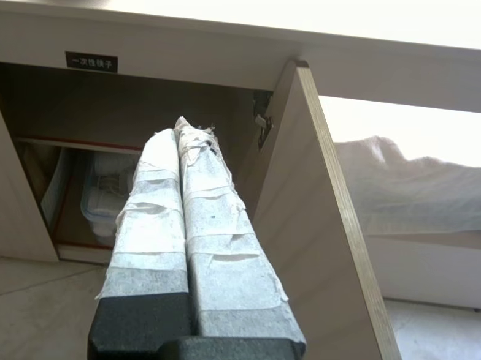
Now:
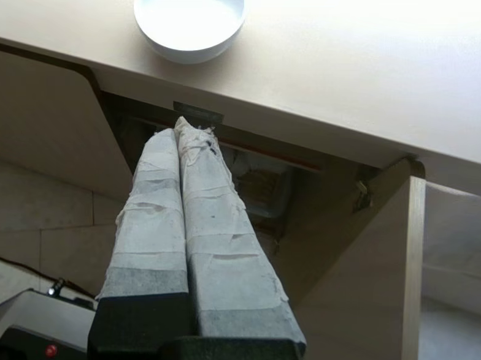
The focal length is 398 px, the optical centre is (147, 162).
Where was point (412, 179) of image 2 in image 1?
[300, 71]
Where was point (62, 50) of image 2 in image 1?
out of view
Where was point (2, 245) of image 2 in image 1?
out of view
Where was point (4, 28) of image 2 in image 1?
out of view
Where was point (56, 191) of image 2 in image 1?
out of view
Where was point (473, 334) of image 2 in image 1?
[395, 321]
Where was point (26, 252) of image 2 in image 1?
out of view
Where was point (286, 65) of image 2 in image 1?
out of view
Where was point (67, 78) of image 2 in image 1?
out of view
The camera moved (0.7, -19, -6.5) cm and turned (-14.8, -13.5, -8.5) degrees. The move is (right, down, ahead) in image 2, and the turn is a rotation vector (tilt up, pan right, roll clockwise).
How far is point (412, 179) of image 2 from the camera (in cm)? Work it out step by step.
Match in image 1: (300, 71)
Lens distortion: small
Corrected for the turn = (300, 71) rotated by (14.8, 13.5, 8.5) degrees = (469, -31)
Parallax in y = -31 − 179 = -210 px
Pixels from centre = -31 − 162 = -193 px
Depth = (focal length × move down − pixels from centre × move ahead) ÷ parallax = (398 × (-19) − (-193) × (-6.5)) ÷ (-210) = (-7562 − 1254.5) ÷ (-210) = -8816.5 ÷ (-210) = 42.0 cm
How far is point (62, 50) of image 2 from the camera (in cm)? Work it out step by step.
Match in image 1: out of view, so can't triangulate
Estimated depth ≈ 46.7 cm
